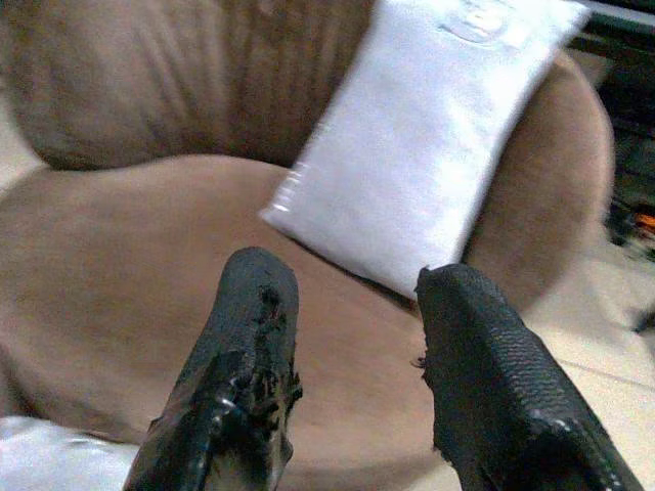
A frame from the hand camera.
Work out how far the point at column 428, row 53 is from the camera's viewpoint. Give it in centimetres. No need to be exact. 50 centimetres.
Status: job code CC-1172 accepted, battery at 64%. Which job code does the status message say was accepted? The accepted job code is CC-1172.
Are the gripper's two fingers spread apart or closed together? Spread apart
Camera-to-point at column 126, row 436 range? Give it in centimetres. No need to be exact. 39 centimetres.
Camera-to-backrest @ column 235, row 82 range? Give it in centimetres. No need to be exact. 72 centimetres.
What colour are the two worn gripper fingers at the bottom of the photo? The gripper fingers are black.
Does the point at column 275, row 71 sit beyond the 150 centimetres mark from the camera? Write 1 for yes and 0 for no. 0
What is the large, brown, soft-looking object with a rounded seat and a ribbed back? It is an upholstered chair.
